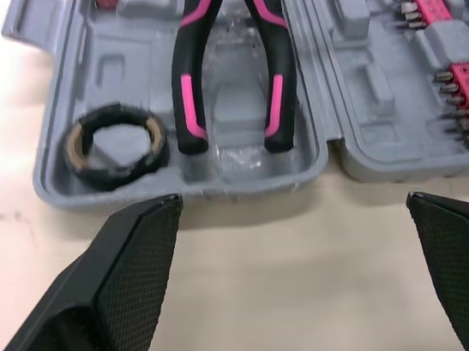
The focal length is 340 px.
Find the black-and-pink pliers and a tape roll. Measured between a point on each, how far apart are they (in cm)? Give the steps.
Black-and-pink pliers: at (193, 62), depth ≈ 13.8 cm
Tape roll: at (113, 143), depth ≈ 15.3 cm
Offset across the image ≈ 5.1 cm
Depth offset = 15.3 - 13.8 = 1.5 cm
Straight-line distance = √(offset across the image² + depth offset²) = √(5.1² + 1.5²) = 5.3 cm
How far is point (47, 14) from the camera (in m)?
0.170
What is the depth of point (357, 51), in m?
0.183
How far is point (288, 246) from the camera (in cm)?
14.3
